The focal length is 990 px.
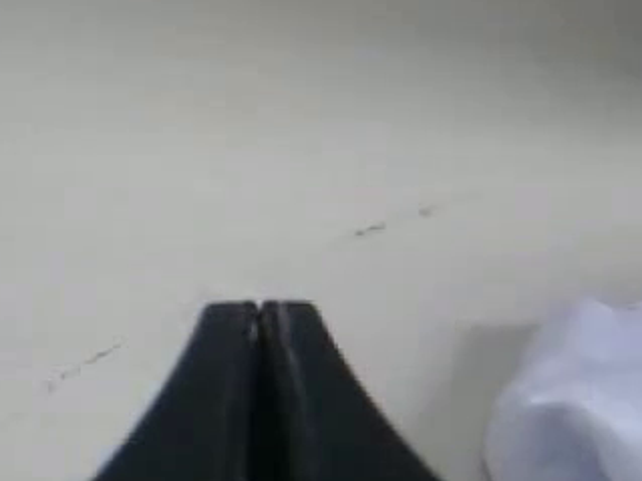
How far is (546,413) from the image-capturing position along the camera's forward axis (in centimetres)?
32.3

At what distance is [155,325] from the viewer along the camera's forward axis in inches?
13.56

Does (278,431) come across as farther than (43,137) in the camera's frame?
No

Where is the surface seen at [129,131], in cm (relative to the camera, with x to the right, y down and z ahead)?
(-8.3, -4.7, 42.2)

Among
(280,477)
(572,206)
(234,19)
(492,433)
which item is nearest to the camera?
(280,477)

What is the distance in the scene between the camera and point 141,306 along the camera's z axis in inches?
13.76

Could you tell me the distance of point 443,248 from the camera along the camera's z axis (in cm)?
37.4

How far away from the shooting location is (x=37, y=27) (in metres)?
0.483

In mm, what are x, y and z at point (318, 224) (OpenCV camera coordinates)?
(-1, -6, 382)

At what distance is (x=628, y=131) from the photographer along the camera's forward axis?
0.427 metres

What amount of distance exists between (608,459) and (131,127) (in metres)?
0.230

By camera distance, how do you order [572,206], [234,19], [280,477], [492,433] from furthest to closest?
[234,19] → [572,206] → [492,433] → [280,477]

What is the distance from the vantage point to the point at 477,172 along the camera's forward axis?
406mm

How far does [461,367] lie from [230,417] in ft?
0.821

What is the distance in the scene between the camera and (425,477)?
0.083m

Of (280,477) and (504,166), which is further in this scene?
(504,166)

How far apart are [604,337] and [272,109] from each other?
171mm

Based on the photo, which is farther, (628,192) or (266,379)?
(628,192)

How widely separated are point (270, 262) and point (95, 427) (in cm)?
8.9

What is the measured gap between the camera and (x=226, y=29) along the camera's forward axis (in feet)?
1.589

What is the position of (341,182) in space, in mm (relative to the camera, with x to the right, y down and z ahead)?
(8, -23, 400)

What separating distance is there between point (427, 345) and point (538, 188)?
0.095 meters

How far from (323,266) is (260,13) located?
7.21 inches
